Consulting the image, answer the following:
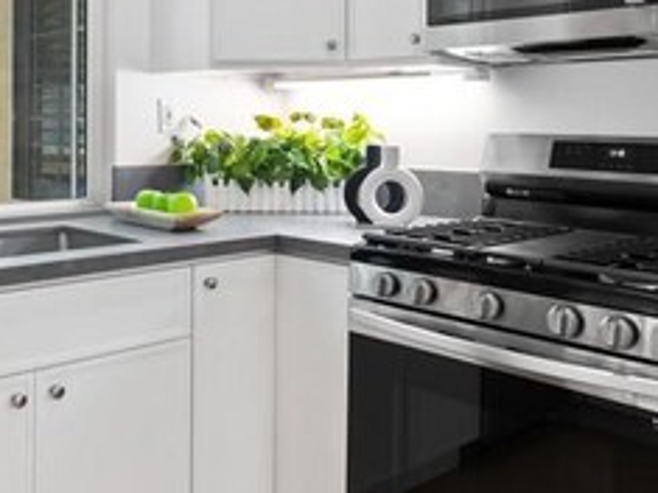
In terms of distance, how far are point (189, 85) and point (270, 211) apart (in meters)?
0.55

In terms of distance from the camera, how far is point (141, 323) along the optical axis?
81.2 inches

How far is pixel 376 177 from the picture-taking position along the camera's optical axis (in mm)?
2488

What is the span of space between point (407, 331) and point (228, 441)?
0.65 meters

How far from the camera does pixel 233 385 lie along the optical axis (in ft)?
7.55

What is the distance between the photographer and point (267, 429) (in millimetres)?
2407

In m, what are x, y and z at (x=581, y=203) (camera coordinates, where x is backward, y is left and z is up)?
(-2.30, -0.67, 0.13)

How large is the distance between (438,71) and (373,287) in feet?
2.95

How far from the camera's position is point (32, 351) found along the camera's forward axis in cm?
184

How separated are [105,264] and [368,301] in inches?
25.1

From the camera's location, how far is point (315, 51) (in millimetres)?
2478

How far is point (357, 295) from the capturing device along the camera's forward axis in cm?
209

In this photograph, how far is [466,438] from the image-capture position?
6.22 ft

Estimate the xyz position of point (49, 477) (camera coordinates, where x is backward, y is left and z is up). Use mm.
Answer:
(-1910, 637, -513)

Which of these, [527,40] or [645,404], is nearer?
[645,404]

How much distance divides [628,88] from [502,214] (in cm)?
49

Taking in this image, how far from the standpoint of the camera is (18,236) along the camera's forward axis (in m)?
2.38

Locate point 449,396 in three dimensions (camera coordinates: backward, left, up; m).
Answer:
(-1.92, -0.26, -0.32)

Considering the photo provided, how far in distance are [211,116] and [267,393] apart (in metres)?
1.07

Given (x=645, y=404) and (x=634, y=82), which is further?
(x=634, y=82)
